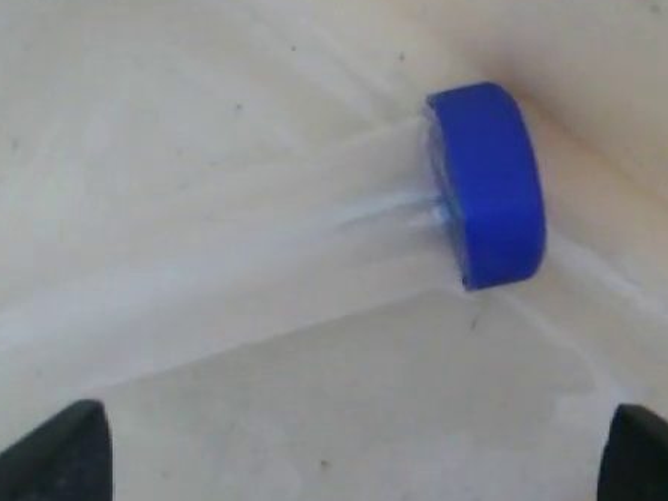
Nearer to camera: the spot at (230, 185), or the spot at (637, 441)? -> The spot at (637, 441)
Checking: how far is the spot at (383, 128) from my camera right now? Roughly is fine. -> 0.14 m
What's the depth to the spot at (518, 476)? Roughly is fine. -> 0.15 m
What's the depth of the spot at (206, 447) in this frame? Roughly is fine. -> 0.15 m
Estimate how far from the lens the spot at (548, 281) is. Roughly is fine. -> 0.14 m
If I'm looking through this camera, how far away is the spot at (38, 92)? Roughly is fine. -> 0.14 m
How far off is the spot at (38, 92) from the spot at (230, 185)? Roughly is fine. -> 0.04 m
